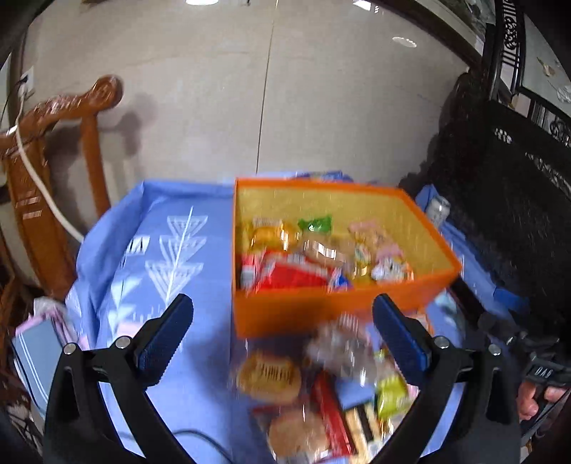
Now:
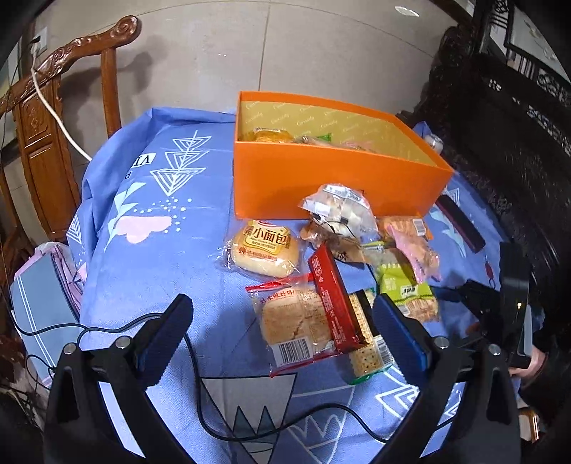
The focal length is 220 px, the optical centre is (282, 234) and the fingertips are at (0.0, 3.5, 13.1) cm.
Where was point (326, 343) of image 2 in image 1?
[324, 451]
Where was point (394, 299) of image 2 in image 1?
[390, 411]
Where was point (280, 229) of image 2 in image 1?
[283, 365]
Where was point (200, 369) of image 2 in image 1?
out of view
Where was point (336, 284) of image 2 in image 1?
[335, 411]
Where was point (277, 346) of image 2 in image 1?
[282, 459]
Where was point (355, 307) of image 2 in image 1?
[352, 424]
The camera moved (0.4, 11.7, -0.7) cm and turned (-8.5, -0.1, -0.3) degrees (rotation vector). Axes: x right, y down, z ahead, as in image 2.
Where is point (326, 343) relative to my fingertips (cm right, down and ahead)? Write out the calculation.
In image 1: (324, 451)
Lens distortion: too large to triangulate
Depth by eye ≈ 19.0 cm
Right of the camera ≈ 4.2 cm
Down from the camera ≈ 10.4 cm
From the fingertips = (right, down, depth) - fingertips = (4.2, 10.4, 19.0) - (0.0, 3.5, 13.1) = (4.2, 6.9, 5.9) cm
Is that point where the fingertips would close? no
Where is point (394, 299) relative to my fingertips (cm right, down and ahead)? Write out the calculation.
In image 1: (390, 411)
Lens distortion: too large to triangulate
Depth by eye ≈ 22.5 cm
Right of the camera ≈ 13.2 cm
Down from the camera ≈ 7.5 cm
From the fingertips = (right, down, depth) - fingertips = (13.2, 7.5, 22.5) - (0.0, 3.5, 13.1) = (13.2, 4.0, 9.4) cm
Is that point where the fingertips would close? no
